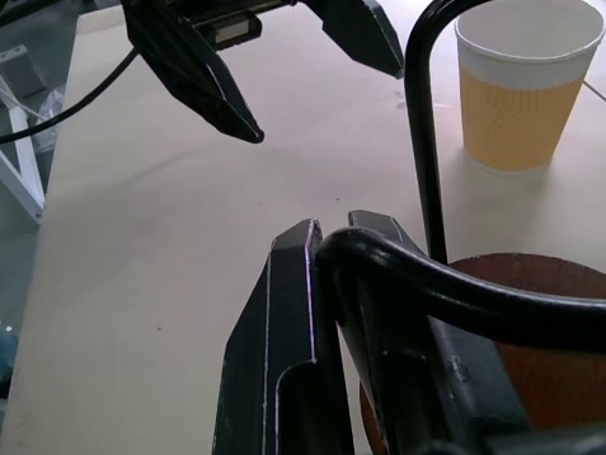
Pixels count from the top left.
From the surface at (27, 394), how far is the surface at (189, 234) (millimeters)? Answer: 127 millimeters
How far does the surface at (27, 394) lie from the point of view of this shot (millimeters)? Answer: 260 millimeters
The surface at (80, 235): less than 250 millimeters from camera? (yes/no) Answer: no
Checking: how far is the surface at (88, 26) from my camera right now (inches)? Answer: 22.4 inches
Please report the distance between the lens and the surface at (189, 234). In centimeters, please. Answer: 32.4 centimeters
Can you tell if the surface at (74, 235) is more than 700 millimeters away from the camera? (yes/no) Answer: no
